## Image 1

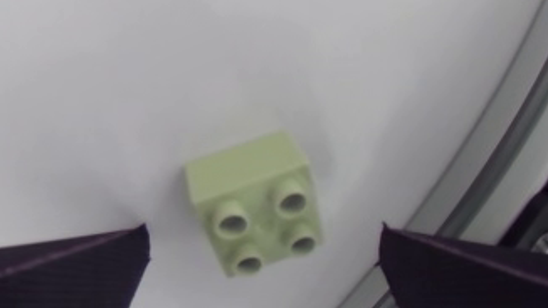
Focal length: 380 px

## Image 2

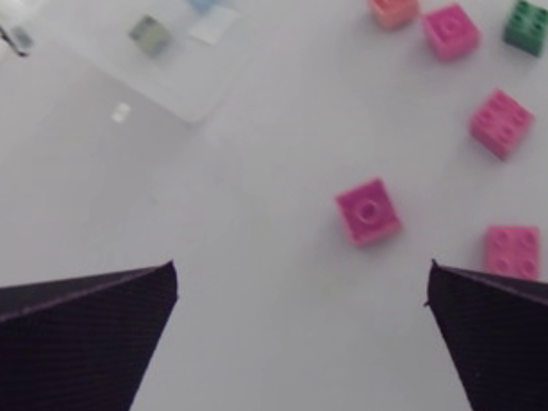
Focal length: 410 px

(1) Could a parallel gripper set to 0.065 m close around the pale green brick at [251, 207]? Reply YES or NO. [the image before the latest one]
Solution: YES.
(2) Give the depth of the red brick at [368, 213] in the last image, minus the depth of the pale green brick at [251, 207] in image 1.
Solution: 0.142 m.
